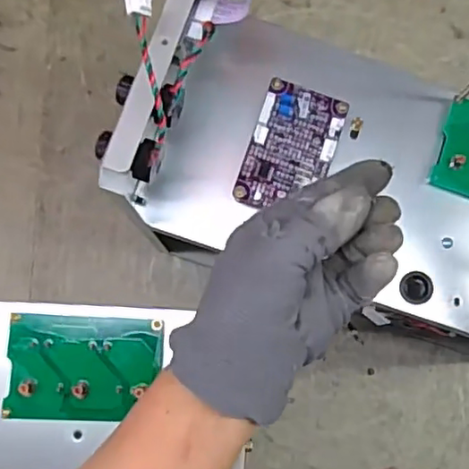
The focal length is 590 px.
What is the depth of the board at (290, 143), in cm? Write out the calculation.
Endpoints: (301, 86), (257, 209)
Actual size ≈ 9.3 cm
Size in the image = sqrt((301 - 257)^2 + (209 - 86)^2) = 131 px
Depth = focal length * actual size / size in the image = 590 * 9.3 / 131 = 41.9 cm
